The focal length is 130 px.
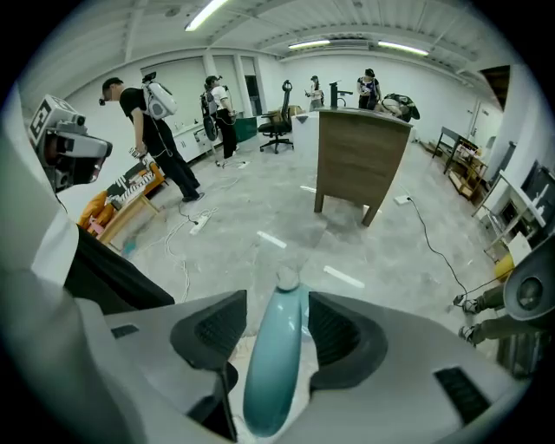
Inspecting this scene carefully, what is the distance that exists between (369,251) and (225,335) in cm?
99.2

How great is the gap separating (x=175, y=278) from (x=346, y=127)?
1515 millimetres

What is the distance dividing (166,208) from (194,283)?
1355mm

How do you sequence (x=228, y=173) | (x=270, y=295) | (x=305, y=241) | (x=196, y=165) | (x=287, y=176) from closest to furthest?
(x=270, y=295), (x=305, y=241), (x=287, y=176), (x=228, y=173), (x=196, y=165)

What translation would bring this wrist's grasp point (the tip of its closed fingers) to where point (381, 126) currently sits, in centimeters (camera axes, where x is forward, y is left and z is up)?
(32.8, -49.9, 53.1)

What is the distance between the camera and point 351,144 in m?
0.579

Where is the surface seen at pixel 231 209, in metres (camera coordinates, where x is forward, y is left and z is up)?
(1.264, 0.458, 0.170)

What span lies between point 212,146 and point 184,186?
1816 mm

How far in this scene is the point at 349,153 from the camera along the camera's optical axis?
0.622 metres

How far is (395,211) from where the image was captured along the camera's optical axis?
0.975m

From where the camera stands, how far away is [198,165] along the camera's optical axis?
7.877 feet

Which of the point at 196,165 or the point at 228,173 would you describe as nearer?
the point at 228,173

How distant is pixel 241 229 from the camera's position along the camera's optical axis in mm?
1078

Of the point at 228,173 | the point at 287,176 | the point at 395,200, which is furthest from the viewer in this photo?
the point at 228,173

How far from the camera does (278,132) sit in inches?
74.36

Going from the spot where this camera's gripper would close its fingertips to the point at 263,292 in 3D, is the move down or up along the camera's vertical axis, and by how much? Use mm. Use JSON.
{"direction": "down", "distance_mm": 345}

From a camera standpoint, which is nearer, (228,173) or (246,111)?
(228,173)

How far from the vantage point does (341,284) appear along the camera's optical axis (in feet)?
2.292

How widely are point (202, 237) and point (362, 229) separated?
1351 millimetres

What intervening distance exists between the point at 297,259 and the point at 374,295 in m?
0.529

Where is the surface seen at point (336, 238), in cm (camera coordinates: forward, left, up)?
(89.7, -42.7, -9.0)

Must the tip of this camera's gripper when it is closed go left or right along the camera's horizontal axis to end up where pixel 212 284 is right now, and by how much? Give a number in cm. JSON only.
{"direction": "left", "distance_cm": 44.2}

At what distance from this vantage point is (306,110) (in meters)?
3.357

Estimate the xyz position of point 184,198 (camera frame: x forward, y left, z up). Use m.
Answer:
(1.506, 1.241, 0.376)

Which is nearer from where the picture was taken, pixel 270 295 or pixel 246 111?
pixel 270 295

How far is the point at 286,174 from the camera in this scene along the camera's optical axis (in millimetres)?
1552

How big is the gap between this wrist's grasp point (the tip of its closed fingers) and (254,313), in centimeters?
72.4
